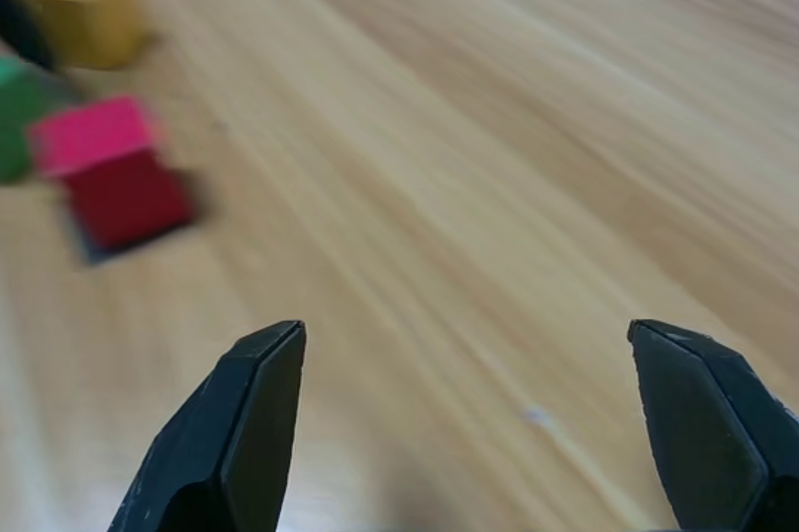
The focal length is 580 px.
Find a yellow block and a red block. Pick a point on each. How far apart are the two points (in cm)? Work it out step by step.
Yellow block: at (86, 9), depth ≈ 29.0 cm
Red block: at (96, 147), depth ≈ 20.8 cm
Difference in the image plane ≈ 10.8 cm
Depth difference = 29.0 − 20.8 = 8.2 cm
Straight-line distance = √(difference in the image plane² + depth difference²) = √(10.8² + 8.2²) = 13.6 cm
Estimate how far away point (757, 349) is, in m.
0.188
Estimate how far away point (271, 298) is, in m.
0.208
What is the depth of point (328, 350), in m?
0.193
